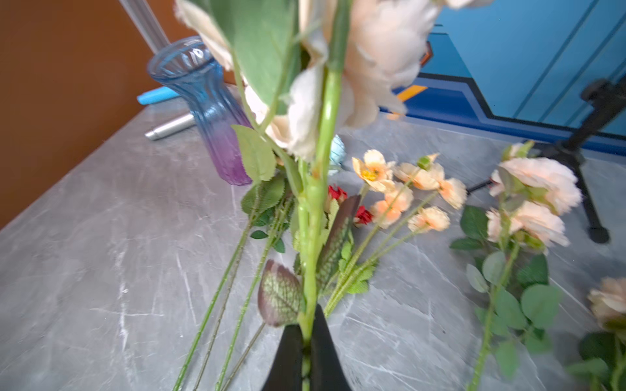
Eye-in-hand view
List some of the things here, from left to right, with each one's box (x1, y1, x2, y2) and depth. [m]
- bright blue object: [137, 87, 179, 105], 0.656 m
- silver cylinder: [145, 113, 195, 140], 0.556 m
- blue purple glass vase: [148, 36, 252, 185], 0.323 m
- peach artificial flower: [352, 150, 396, 193], 0.321 m
- red artificial flower: [353, 206, 373, 227], 0.318 m
- peach artificial flower: [370, 183, 413, 229], 0.344 m
- peach artificial flower: [394, 153, 444, 190], 0.355 m
- peach artificial flower: [408, 207, 450, 233], 0.328 m
- peach artificial flower: [439, 178, 467, 210], 0.346 m
- peach artificial flower: [486, 201, 569, 247], 0.270 m
- peach artificial flower: [490, 158, 582, 215], 0.251 m

